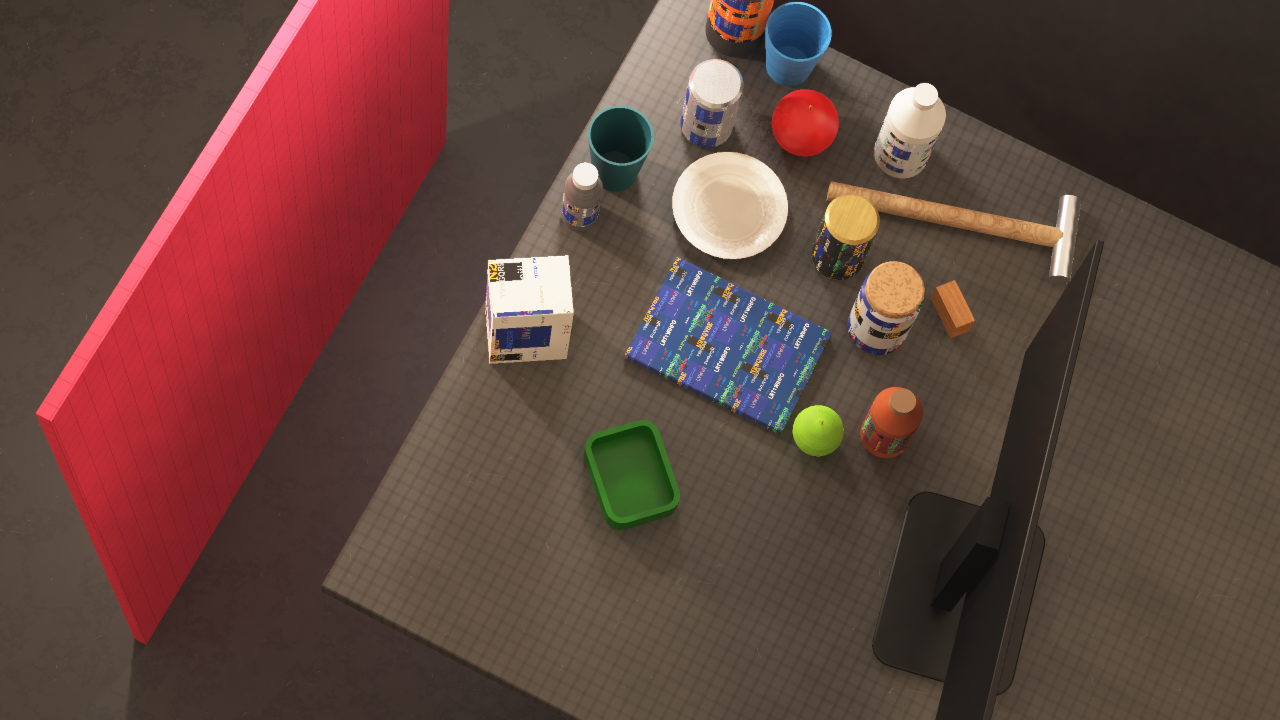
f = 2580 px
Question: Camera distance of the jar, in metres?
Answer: 3.02 metres

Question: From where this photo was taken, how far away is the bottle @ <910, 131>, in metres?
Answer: 3.11 metres

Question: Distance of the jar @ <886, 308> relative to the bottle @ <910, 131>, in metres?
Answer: 0.24 metres

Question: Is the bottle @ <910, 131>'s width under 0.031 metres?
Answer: Nope

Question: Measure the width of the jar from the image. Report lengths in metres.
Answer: 0.07 metres

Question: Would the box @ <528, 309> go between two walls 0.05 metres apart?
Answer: Nope

